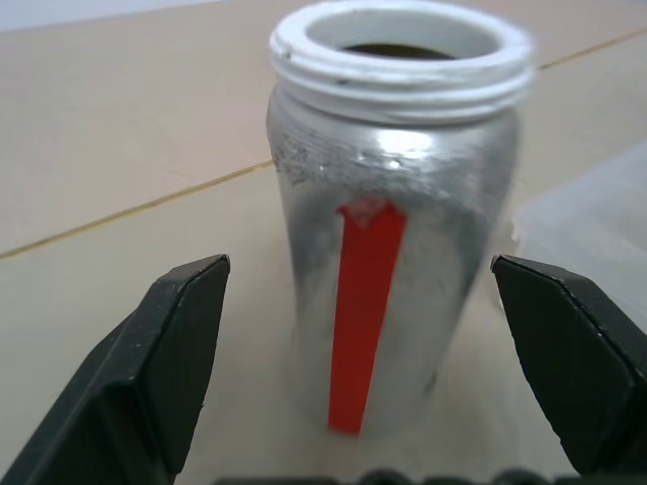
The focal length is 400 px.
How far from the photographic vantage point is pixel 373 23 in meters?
0.07

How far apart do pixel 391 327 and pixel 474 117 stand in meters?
0.05

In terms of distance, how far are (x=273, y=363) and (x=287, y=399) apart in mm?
12

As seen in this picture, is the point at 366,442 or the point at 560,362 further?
the point at 366,442

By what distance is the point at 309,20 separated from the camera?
0.224ft

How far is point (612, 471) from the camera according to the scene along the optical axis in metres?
0.06

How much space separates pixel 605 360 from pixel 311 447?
0.08 metres

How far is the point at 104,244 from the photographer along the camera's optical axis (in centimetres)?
17.6

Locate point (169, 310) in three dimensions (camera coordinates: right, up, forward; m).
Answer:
(-0.026, -0.012, 0.068)

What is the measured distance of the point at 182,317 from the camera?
2.74 inches

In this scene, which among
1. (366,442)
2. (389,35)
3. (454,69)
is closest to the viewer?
(454,69)

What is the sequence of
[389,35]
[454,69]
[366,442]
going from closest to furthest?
[454,69], [389,35], [366,442]

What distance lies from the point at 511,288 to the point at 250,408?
0.259ft

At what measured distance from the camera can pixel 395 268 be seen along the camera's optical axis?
7.5 centimetres

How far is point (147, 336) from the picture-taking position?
0.06 m

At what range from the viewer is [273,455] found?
10.9 centimetres

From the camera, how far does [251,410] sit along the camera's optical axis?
11.6cm

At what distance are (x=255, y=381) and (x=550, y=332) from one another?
0.08 metres

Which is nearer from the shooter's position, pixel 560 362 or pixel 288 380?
pixel 560 362

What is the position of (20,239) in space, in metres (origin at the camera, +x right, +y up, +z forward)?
(-0.136, 0.001, 0.177)

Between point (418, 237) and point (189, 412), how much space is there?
5.0 centimetres

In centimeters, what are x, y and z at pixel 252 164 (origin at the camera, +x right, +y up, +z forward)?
(-4.0, 4.3, 22.3)

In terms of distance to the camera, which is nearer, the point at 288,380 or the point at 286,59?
the point at 286,59
